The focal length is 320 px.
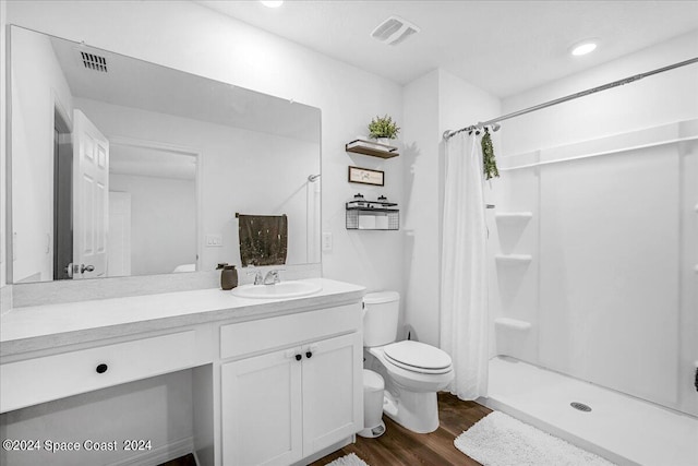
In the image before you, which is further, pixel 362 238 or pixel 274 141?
pixel 362 238

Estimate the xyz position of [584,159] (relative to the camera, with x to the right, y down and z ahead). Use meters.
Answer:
(1.83, -0.57, 2.51)

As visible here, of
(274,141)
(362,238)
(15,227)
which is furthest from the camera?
(362,238)

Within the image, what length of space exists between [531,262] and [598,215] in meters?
0.62

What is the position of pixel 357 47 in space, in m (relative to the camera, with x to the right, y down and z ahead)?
(0.06, -1.27, 2.21)

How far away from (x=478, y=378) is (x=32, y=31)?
310 centimetres

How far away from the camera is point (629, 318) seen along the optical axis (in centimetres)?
228

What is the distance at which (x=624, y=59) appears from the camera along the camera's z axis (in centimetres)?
230

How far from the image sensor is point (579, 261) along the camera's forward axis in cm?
254

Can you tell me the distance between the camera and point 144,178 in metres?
1.65

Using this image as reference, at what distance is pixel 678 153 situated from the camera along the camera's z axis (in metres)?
2.06

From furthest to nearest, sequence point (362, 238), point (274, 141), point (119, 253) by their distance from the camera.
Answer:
1. point (362, 238)
2. point (274, 141)
3. point (119, 253)

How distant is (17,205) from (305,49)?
1.79m

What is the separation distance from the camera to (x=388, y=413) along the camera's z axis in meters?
2.10

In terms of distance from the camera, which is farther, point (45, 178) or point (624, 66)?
point (624, 66)

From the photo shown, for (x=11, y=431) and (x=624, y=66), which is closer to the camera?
(x=11, y=431)

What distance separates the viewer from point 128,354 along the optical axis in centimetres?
117

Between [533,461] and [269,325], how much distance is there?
1.54 meters

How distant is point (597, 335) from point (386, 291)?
1615 millimetres

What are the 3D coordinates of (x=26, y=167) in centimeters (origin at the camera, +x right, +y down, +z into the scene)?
(-138, -28, 138)

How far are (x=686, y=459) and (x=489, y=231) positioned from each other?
5.74 ft

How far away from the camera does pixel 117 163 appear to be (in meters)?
1.58

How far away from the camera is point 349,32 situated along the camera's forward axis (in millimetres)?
2041
